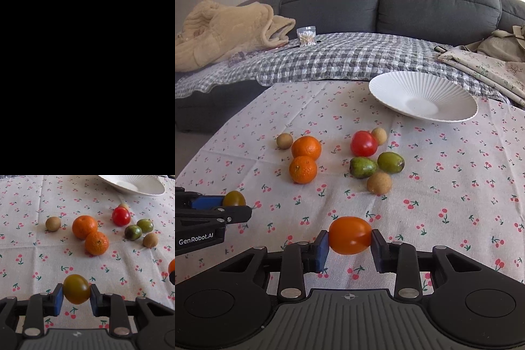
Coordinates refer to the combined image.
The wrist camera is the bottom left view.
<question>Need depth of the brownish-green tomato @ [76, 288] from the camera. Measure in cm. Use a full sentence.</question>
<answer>In this image, the depth of the brownish-green tomato @ [76, 288] is roughly 14.2 cm.</answer>
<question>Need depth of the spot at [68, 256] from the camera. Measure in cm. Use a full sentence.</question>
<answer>In this image, the depth of the spot at [68, 256] is roughly 23.5 cm.</answer>
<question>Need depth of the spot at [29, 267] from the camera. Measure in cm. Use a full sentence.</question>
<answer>In this image, the depth of the spot at [29, 267] is roughly 21.5 cm.</answer>
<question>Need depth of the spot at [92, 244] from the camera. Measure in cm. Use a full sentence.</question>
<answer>In this image, the depth of the spot at [92, 244] is roughly 22.5 cm.</answer>
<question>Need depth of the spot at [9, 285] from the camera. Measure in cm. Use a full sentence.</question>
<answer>In this image, the depth of the spot at [9, 285] is roughly 19.4 cm.</answer>
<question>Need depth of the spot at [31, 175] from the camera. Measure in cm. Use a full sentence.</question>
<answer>In this image, the depth of the spot at [31, 175] is roughly 39.9 cm.</answer>
